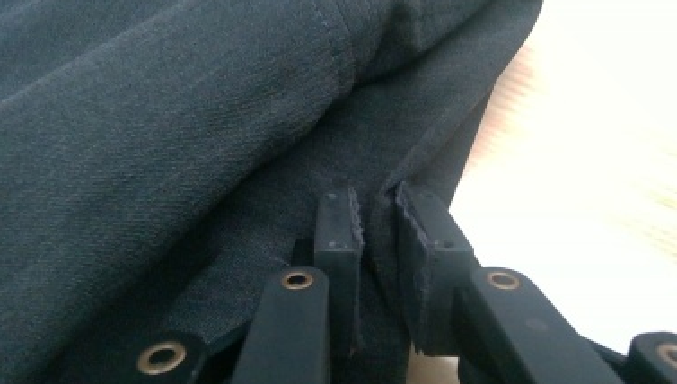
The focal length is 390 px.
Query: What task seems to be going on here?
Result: The robot seems to be handling or picking up a piece of cloth.
Query: Depth to pixel column 290, row 157, please. (Unit: cm)
Result: Approximately 10.2 cm.
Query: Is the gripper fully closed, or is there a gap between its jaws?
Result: There is a gap between the jaws, so it is slightly open.
Query: What is the depth value of the cloth at column 142, row 115, in cm?
Result: Approximately 7.8 cm.
Query: How much distance separates the camera from the garment at column 378, row 241, in cm?
Result: Approximately 9.2 cm.
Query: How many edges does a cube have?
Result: 12 edges
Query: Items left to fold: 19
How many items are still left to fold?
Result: 19 items
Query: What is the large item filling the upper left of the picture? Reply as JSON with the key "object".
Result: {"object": "dark fabric"}
Query: How far into the scene is pixel column 433, row 293, counting from the camera, in cm?
Result: Approximately 7.2 cm.
